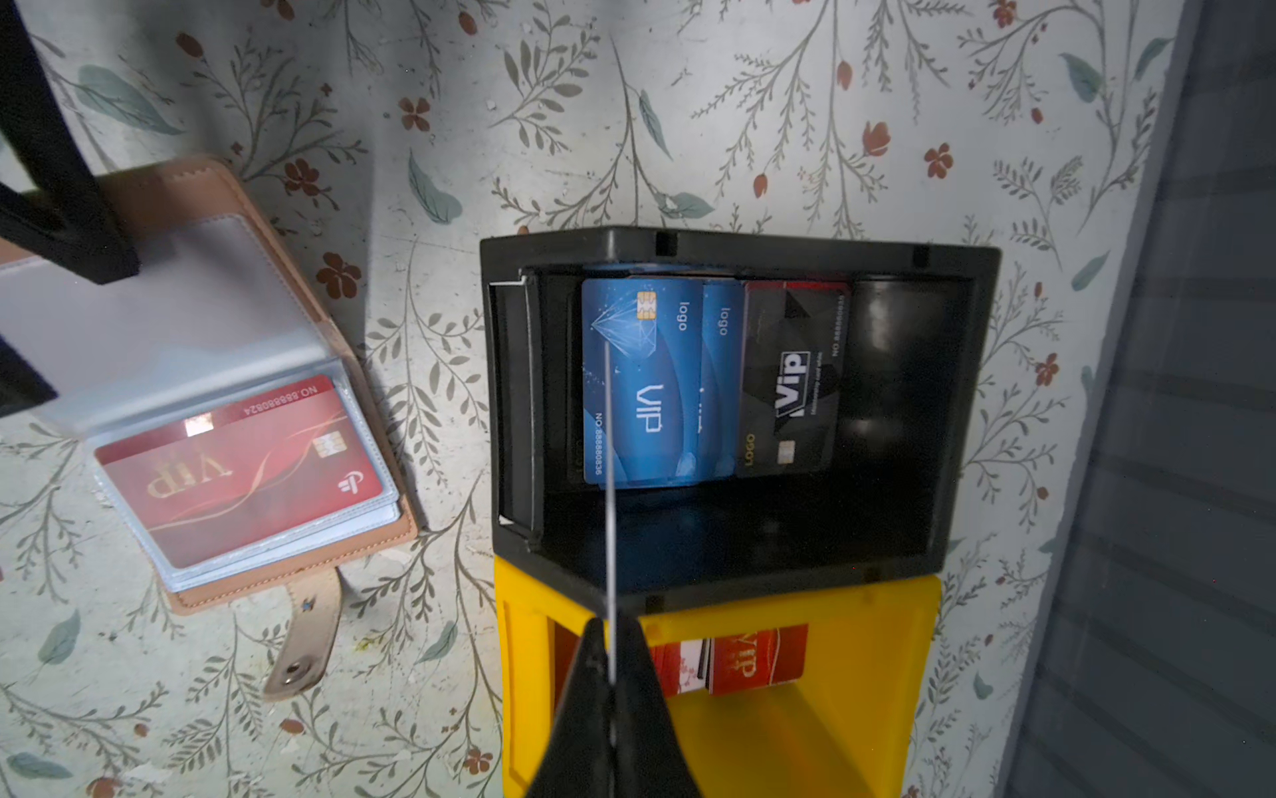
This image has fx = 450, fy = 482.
Question: Imagine arms parked at each side of the frame. Which arm, right or left, would need to stretch more to reach the red VIP credit card located at (232,475)?
Answer: Right

Question: Cutting the print down the middle and keeping only the left piece, would you still have most of the red VIP credit card located at (232,475)?
Answer: Yes

